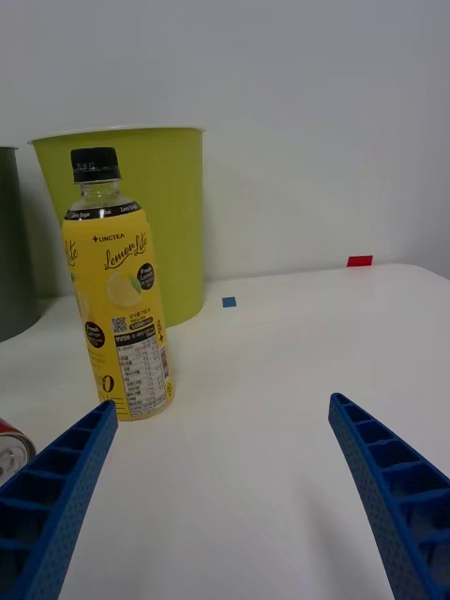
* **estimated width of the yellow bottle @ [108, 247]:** 0.060 metres
